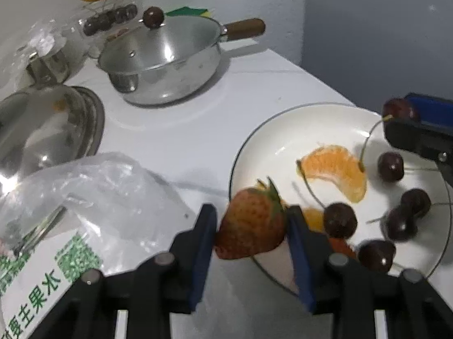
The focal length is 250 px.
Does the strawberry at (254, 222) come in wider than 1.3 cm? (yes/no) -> yes
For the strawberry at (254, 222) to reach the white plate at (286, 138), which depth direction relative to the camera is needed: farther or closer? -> farther
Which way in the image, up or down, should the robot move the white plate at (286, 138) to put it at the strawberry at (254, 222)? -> down
